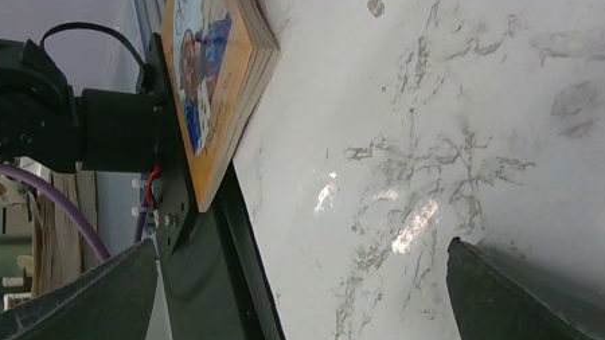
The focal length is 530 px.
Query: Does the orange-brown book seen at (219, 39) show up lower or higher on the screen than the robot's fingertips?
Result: In the picture, the orange-brown book seen at (219, 39) appears higher than the robot's fingertips.
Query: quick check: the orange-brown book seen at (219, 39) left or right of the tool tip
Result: Looks like left.
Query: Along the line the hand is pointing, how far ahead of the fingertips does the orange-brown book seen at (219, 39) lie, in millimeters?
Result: 185 millimeters or so.
